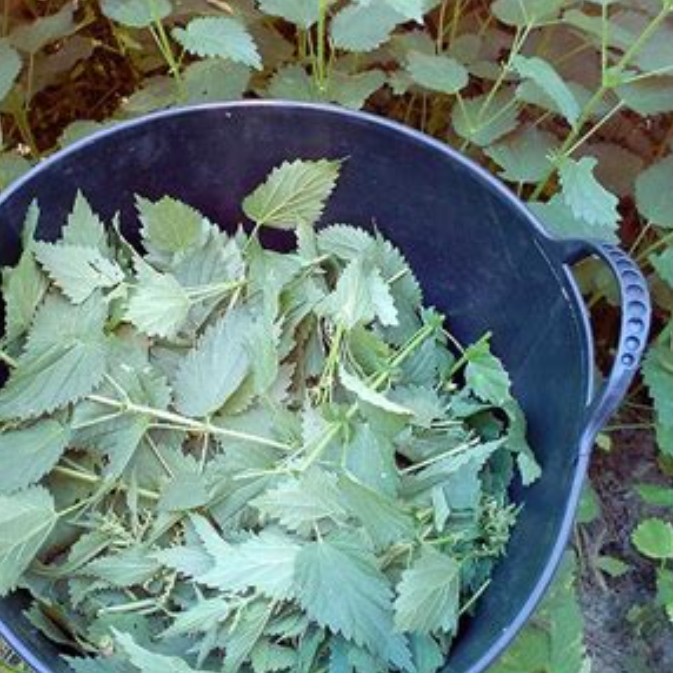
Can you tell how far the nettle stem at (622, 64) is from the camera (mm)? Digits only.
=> 1012
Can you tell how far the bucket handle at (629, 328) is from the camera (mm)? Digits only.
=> 877
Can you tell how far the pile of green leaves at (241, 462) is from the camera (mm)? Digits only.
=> 1000
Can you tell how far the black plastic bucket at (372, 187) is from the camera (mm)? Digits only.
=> 1073
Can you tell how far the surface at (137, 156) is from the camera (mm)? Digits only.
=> 1051
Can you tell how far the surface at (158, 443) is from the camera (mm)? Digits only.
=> 1030
